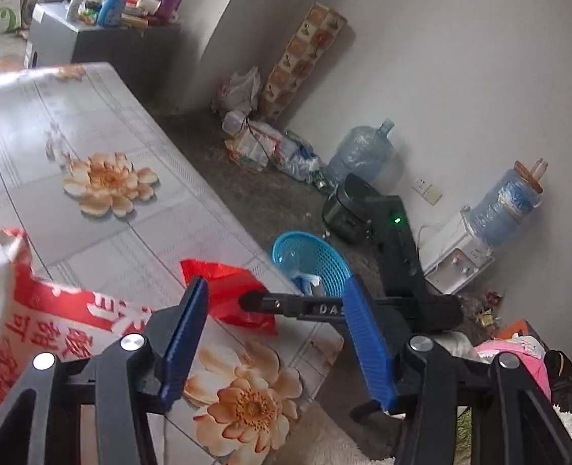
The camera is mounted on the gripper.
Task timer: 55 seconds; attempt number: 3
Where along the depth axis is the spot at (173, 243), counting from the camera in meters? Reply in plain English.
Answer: Relative to the camera, the spot at (173, 243) sits at a depth of 0.30 m.
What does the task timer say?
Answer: 55 seconds
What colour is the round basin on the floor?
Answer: light blue
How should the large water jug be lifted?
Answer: upright, with a firm grip
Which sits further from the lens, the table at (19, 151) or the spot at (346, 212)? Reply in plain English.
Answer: Seen from the camera, of the spot at (346, 212) and the table at (19, 151) the further one is the spot at (346, 212).
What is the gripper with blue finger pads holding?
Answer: nothing, it's open
